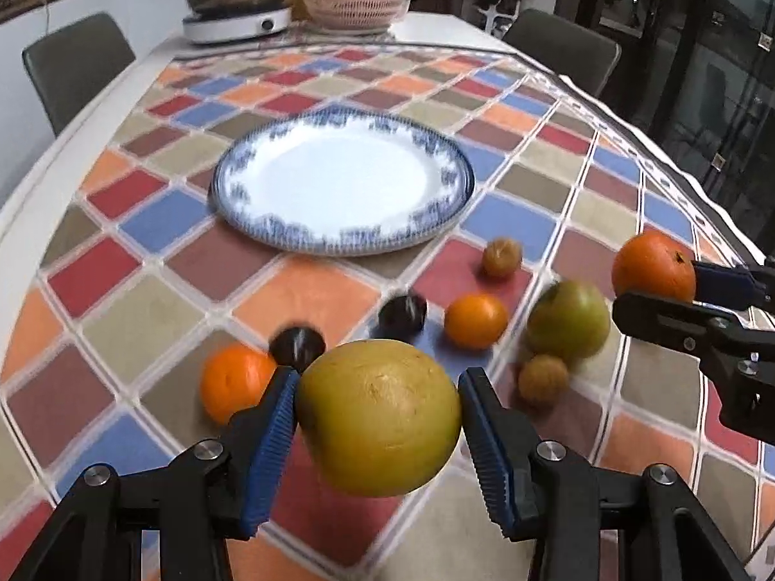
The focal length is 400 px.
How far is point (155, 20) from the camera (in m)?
1.40
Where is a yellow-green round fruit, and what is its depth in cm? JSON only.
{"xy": [377, 408], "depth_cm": 8.9}
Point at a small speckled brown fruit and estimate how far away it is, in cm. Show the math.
Location: (503, 255)
Edge pixels: (502, 237), (502, 278)
Size in the image = 278 − 237 = 41 px
Physical size ≈ 2.7 cm
Distance = focal length × physical size ÷ size in the image = 400 × 2.7 ÷ 41 = 26.3 cm
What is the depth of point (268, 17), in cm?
64.6
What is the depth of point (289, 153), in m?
0.35
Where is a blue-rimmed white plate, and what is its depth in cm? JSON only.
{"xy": [335, 180], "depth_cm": 32.0}
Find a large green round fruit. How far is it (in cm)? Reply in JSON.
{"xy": [570, 321], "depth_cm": 18.5}
